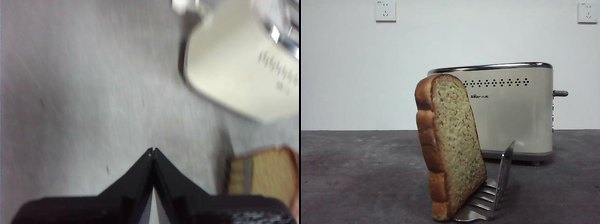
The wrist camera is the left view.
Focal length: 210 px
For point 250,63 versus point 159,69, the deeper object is point 159,69.
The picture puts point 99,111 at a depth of 30.2 cm.
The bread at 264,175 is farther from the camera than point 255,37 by 4.6 cm.
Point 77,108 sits 28.9 cm from the camera.
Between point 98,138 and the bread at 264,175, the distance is 25.2 cm.
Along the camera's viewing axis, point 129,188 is 8.4 cm out.
